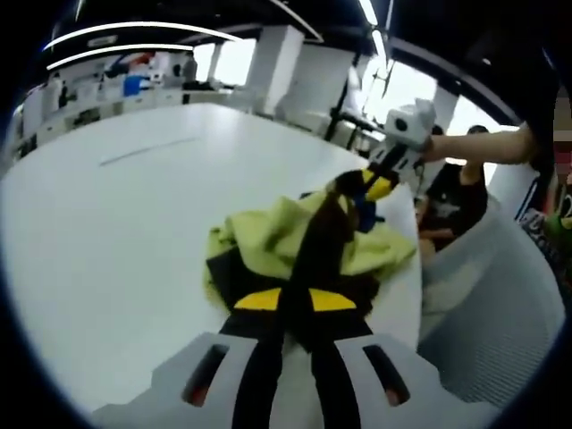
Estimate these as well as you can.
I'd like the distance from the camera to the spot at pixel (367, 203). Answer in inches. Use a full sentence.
The camera sees the spot at pixel (367, 203) at a depth of 10.4 inches.
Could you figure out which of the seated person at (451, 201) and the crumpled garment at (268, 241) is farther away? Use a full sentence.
Comparing the crumpled garment at (268, 241) and the seated person at (451, 201), the more distant object is the seated person.
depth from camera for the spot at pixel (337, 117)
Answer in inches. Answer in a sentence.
The distance from the camera to the spot at pixel (337, 117) comes out to 34.4 inches.
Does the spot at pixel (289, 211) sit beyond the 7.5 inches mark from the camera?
no
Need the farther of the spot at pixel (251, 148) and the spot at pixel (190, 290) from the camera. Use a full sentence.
Of the pair the spot at pixel (251, 148) and the spot at pixel (190, 290), the one farther out is the spot at pixel (251, 148).
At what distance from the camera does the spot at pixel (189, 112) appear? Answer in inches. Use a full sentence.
The distance from the camera to the spot at pixel (189, 112) is 27.0 inches.
